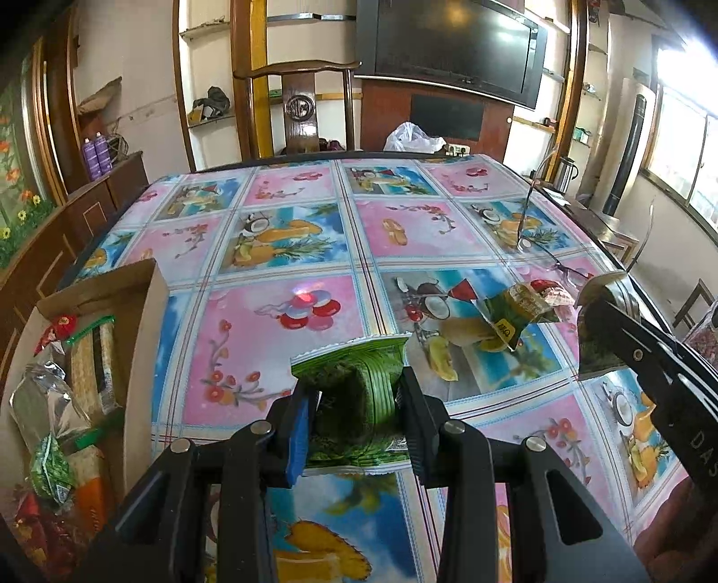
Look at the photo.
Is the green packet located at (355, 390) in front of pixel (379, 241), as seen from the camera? yep
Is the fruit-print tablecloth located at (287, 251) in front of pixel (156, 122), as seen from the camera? yep
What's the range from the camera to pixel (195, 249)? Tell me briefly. Pixel (195, 249) has a depth from the camera of 0.265 metres.
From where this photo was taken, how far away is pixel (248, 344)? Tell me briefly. Along the camera's viewing axis, pixel (248, 344) is 0.184 metres out.
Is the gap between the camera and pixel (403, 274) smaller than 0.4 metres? yep
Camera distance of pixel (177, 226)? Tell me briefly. The range from the camera to pixel (177, 226) is 0.303 metres.
